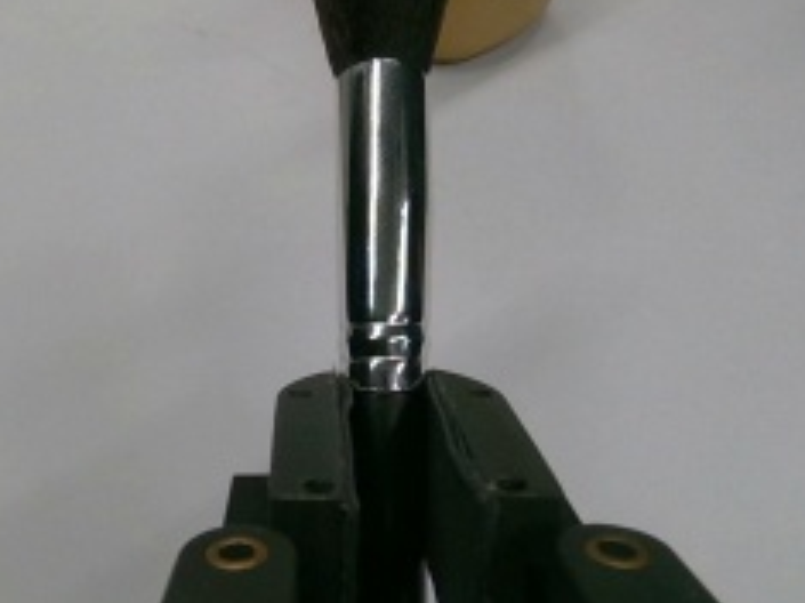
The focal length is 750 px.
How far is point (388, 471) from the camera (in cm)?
8.8
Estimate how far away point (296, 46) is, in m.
0.291
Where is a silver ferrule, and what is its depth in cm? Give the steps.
Pixel: (381, 87)
Opposite edges: (382, 59), (387, 388)
Size in the image = √((387 - 382)² + (388 - 59)²) = 329 px
True size ≈ 3.9 cm
Distance = focal length × true size / size in the image = 750 × 3.9 / 329 = 8.9 cm
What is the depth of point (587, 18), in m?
0.299
